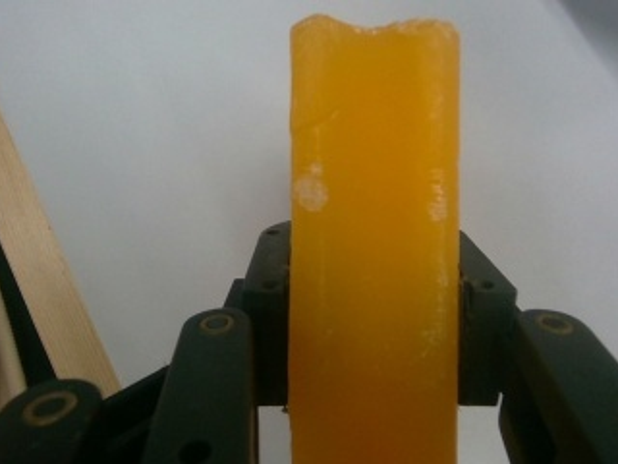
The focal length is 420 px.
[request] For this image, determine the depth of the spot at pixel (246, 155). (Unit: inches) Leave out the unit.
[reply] 7.1
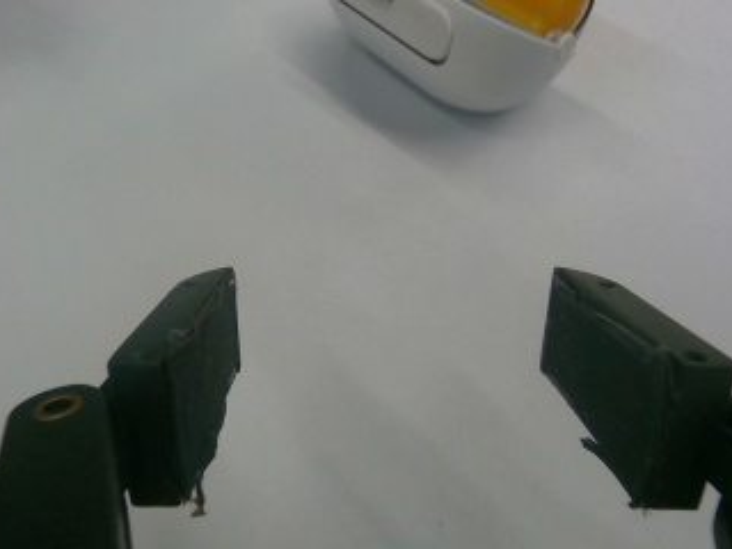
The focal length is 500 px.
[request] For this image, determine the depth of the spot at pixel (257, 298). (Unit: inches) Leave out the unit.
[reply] 7.5
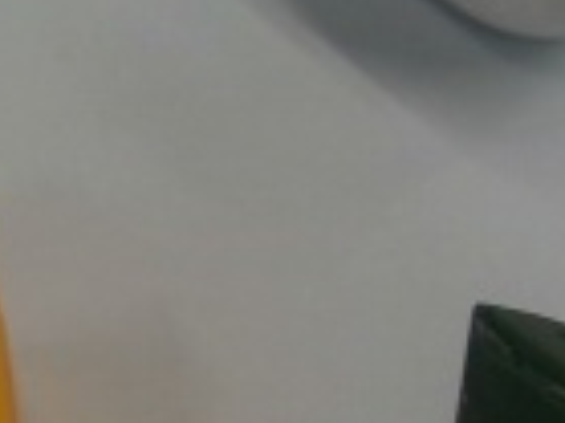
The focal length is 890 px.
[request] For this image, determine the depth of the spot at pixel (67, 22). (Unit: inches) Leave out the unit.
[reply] 10.1
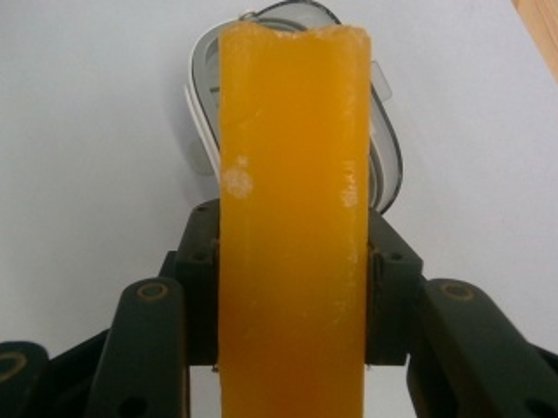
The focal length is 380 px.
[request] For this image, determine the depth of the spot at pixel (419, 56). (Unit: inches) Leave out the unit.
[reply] 10.2
